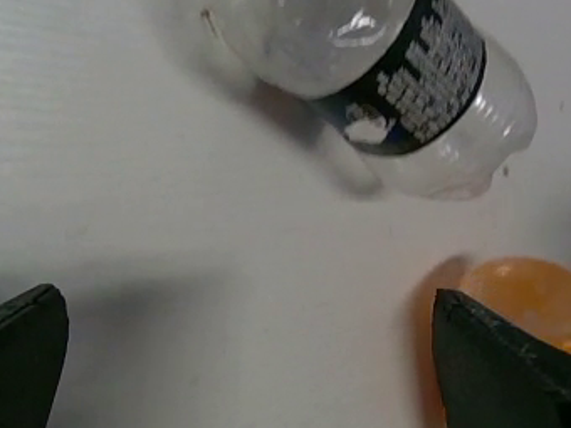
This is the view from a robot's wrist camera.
> how far is it pixel (123, 230) to pixel (429, 47)
Options: 22 mm | 47 mm | 10 mm | 102 mm
102 mm
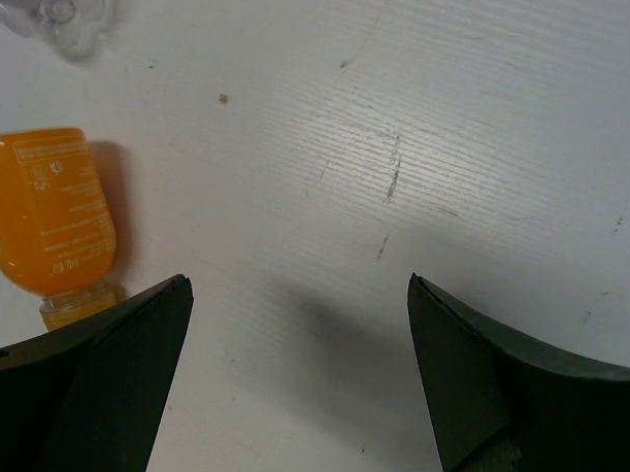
> how far is it pixel (21, 236) to pixel (499, 269)
Options: 158 mm | 102 mm | 243 mm
243 mm
